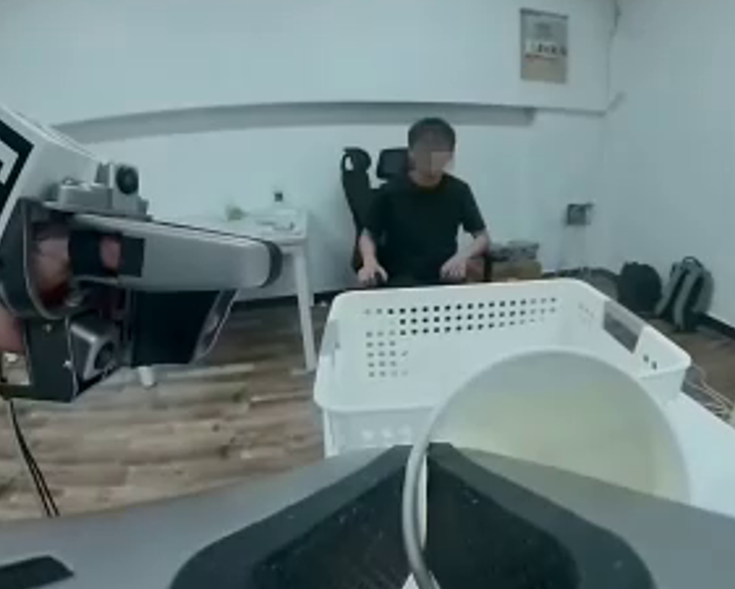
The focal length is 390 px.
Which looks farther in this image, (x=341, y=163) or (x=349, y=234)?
(x=349, y=234)

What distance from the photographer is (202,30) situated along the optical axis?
2.163 m

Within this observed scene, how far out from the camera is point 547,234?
3.036 meters

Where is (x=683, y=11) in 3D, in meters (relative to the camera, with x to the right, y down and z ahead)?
(2.099, -1.893, 1.775)

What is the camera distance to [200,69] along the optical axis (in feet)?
7.390

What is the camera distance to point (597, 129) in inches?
108.61

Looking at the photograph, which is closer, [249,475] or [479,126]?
[249,475]

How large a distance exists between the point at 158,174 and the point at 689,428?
9.722 feet

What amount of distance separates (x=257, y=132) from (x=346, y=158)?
0.654 m

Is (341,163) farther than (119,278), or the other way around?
(341,163)

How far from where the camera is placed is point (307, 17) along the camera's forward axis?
7.300ft

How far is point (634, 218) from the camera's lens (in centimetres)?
265.1

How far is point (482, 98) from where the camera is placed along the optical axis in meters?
2.567

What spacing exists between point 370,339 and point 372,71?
7.918 ft

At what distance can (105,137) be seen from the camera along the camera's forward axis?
236.3cm

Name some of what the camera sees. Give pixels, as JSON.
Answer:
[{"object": "cup", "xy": [561, 425]}]

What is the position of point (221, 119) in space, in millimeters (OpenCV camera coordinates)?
(-995, -1137, 2446)

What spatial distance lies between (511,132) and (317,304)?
6.425ft
